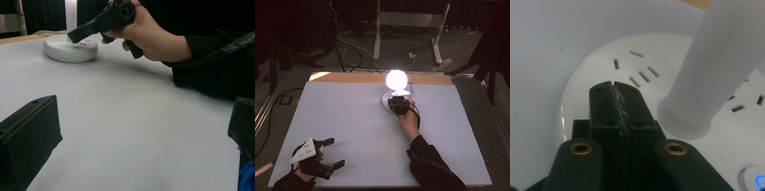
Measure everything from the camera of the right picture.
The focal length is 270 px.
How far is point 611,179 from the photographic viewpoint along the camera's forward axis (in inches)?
2.90

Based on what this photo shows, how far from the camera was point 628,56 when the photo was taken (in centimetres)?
15.0

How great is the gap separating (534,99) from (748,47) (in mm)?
118

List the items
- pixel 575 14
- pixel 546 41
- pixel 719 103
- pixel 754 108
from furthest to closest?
pixel 575 14
pixel 546 41
pixel 754 108
pixel 719 103

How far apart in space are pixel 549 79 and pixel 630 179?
0.112 m

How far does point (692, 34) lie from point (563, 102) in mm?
130

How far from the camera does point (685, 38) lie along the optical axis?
168mm

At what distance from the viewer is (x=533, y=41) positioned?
0.182 metres

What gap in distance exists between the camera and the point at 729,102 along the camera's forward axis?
14.4 centimetres

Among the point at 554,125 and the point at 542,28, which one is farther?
the point at 542,28

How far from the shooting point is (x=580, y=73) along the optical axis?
0.137 meters

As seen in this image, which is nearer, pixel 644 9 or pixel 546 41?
pixel 546 41

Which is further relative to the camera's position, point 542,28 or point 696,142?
point 542,28

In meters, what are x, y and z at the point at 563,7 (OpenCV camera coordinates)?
(-0.059, -0.071, 0.211)

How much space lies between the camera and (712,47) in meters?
0.091

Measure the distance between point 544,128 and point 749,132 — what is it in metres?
0.102

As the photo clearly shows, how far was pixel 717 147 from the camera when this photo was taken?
0.419 ft

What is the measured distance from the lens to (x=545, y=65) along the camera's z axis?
0.173 m

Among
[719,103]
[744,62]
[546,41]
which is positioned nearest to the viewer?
[744,62]

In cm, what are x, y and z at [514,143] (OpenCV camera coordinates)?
(-6.6, 2.6, 13.8)

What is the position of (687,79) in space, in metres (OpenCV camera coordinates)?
(0.018, -0.006, 0.109)

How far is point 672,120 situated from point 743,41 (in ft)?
0.169

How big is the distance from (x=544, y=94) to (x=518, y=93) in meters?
0.016
